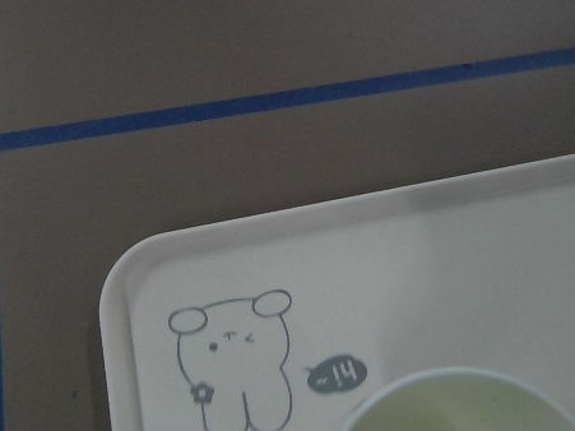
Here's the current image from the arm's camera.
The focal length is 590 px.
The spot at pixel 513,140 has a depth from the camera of 320 mm.
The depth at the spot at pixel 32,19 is 330 mm.
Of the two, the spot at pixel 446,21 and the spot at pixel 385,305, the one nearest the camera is the spot at pixel 385,305.
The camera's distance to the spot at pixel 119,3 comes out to 335 mm.
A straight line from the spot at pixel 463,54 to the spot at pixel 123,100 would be 191 mm long.
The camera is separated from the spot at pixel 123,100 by 319 mm.
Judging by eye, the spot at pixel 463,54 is 333 mm from the camera.
